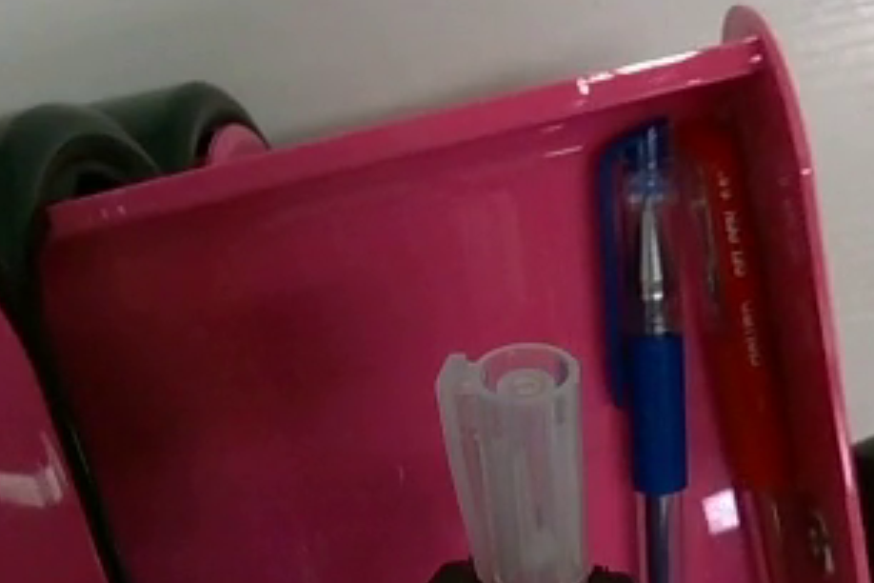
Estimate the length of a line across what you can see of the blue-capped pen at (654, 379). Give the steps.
Real span ≈ 1.3 cm
Edges: (613, 382), (685, 378)
Span in the image = √((685 − 613)² + (382 − 378)²) = 72 px
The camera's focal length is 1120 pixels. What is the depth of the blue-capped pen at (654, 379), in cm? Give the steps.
Depth = focal length × real span ÷ span in the image = 1120 × 1.3 ÷ 72 = 20.2 cm
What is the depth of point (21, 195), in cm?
15.0
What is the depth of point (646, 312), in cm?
19.2
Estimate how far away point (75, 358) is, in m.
0.186
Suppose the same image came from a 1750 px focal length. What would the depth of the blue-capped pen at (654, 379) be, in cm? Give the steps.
Depth = focal length × real span ÷ span in the image = 1750 × 1.3 ÷ 72 = 31.6 cm
